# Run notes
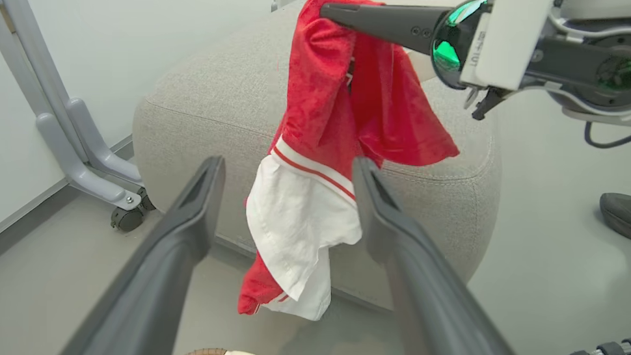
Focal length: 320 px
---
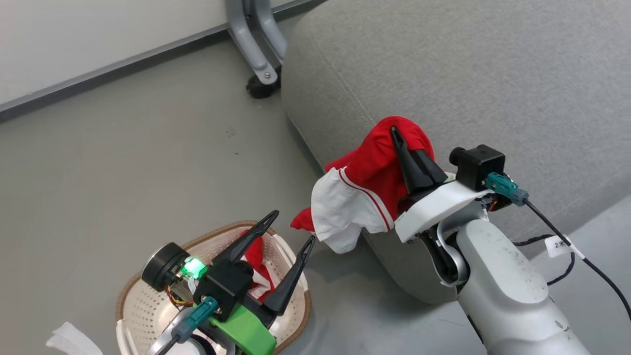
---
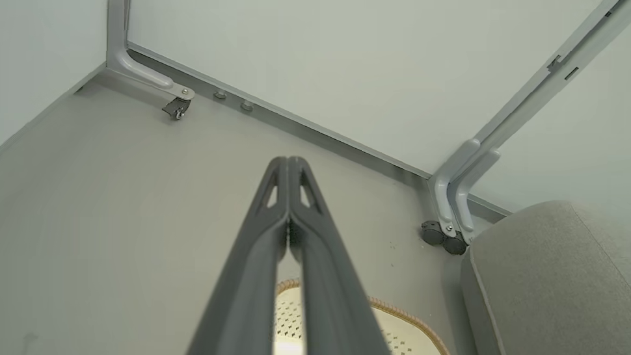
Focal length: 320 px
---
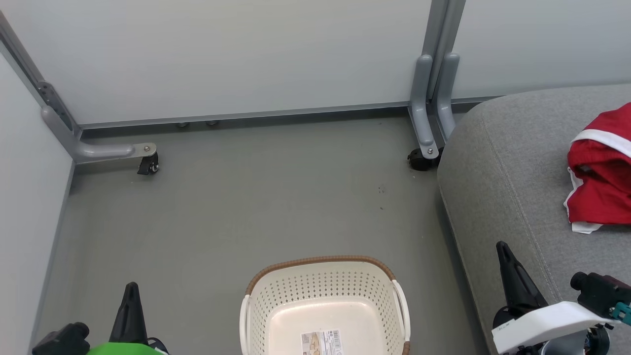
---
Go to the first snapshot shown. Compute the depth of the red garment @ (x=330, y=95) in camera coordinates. That's 8.5 inches.
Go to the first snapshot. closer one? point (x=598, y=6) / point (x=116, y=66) Point (x=598, y=6) is nearer the lens.
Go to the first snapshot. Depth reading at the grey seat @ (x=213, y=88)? 17.8 inches from the camera.
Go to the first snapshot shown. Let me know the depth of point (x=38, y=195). Maybe 24.3 inches.
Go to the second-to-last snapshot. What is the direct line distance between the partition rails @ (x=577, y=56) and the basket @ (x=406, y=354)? Just about 28.6 inches.
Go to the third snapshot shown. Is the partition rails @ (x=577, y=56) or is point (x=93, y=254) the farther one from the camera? The partition rails @ (x=577, y=56) is the more distant one.
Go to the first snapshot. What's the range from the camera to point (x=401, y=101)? Close to 8.8 inches.
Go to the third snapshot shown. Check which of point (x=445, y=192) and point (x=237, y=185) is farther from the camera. Point (x=445, y=192) is farther.
